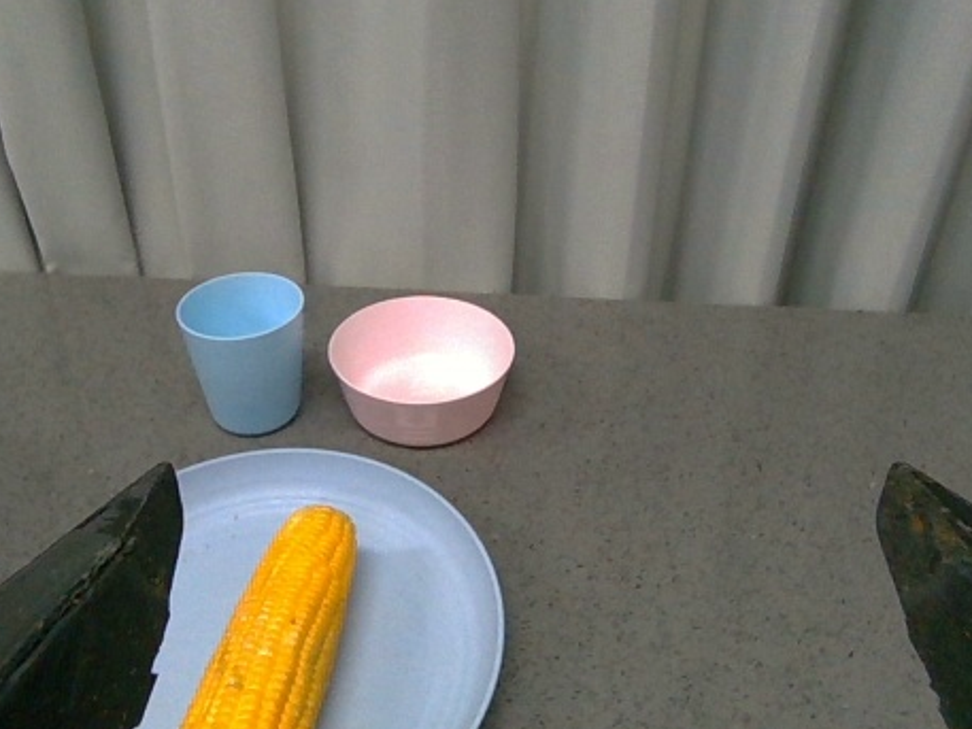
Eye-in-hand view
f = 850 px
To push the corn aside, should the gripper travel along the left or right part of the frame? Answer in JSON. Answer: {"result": "left"}
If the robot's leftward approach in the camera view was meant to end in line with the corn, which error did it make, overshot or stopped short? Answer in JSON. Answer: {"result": "stopped short"}
